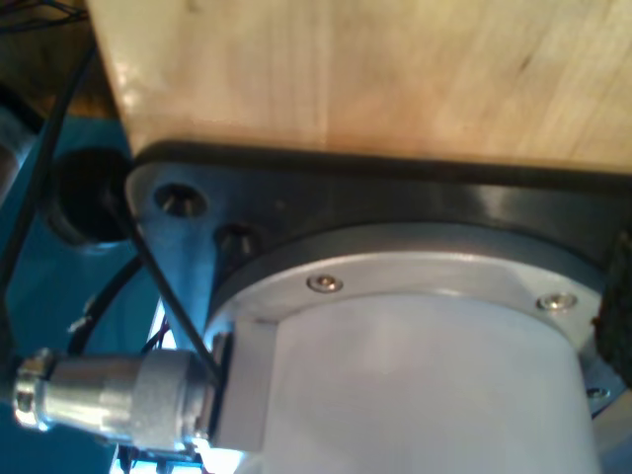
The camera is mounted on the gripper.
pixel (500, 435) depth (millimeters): 119
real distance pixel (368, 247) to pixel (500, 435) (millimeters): 46
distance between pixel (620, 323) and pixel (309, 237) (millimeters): 67
